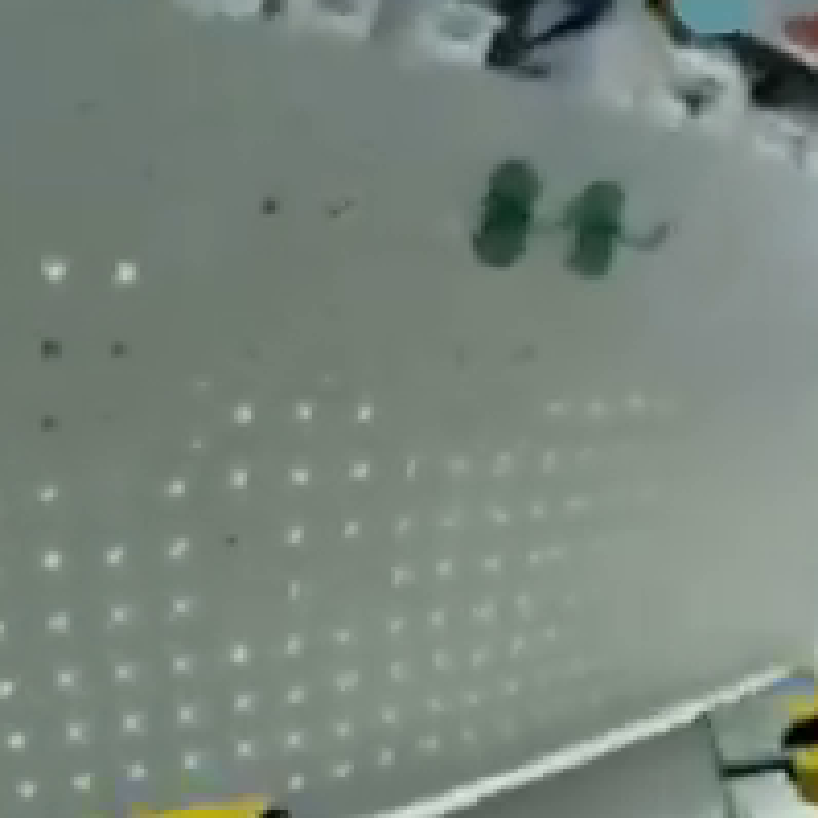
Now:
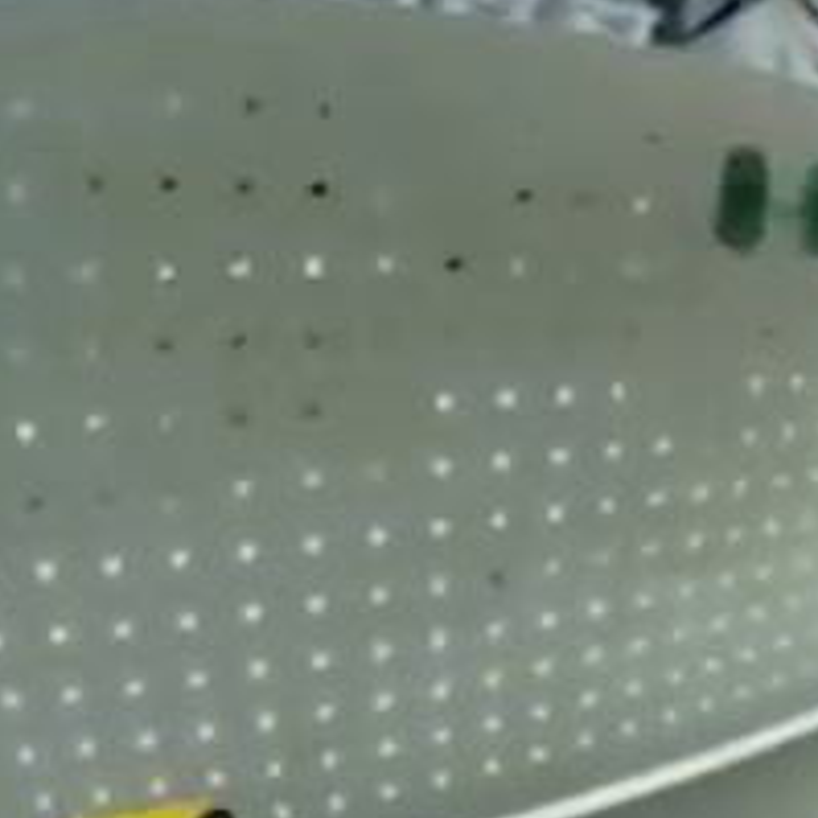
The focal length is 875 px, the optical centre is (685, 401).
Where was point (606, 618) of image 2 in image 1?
[356, 645]
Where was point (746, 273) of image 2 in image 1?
[510, 291]
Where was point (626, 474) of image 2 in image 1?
[375, 502]
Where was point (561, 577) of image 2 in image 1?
[308, 601]
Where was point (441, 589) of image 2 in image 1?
[191, 611]
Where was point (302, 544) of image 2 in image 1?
[43, 562]
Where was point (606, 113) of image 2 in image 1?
[363, 126]
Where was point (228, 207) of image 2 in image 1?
out of view
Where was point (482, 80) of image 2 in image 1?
[236, 87]
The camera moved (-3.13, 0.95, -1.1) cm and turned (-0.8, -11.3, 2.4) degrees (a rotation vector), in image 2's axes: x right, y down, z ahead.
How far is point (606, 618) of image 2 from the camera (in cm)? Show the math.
In image 1: (356, 645)
Lens distortion: too large to triangulate
Depth by eye ≈ 39.3 cm
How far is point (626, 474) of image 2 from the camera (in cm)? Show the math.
In image 1: (375, 502)
Lens distortion: too large to triangulate
Depth by eye ≈ 37.6 cm
